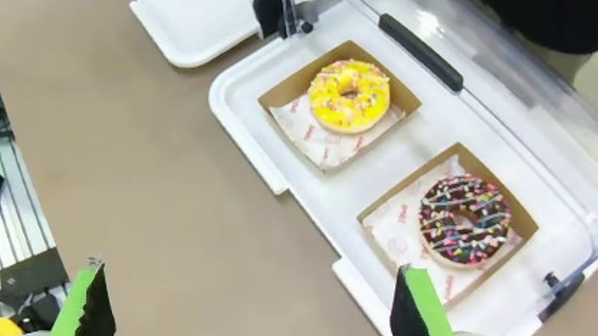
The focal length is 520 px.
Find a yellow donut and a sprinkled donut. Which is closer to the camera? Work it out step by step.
Yellow donut: pixel (350, 92), depth ≈ 58.6 cm
Sprinkled donut: pixel (465, 244), depth ≈ 45.5 cm
Depths: 45.5 < 58.6
Closer to the camera: sprinkled donut
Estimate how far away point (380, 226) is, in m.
0.52
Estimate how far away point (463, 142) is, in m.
0.55
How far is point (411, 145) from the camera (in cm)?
55.9
